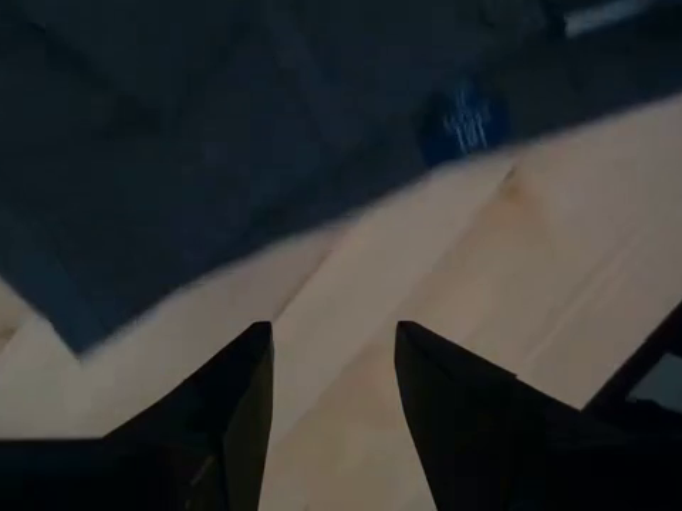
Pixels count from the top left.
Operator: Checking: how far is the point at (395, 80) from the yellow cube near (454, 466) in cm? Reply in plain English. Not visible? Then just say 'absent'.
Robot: absent
